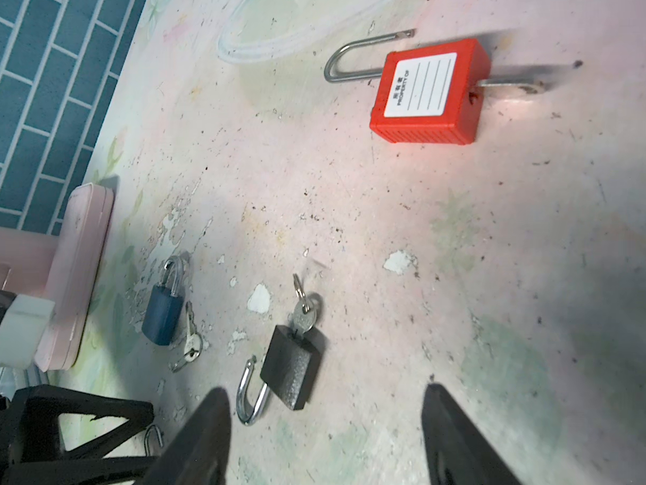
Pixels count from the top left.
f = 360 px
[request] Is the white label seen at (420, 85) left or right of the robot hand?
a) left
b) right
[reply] b) right
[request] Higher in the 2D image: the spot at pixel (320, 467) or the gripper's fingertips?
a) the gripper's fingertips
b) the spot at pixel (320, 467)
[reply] a) the gripper's fingertips
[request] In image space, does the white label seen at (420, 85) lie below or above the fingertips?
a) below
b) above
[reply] b) above
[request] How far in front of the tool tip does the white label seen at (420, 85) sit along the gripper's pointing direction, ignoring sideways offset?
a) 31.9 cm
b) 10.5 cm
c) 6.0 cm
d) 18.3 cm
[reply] b) 10.5 cm
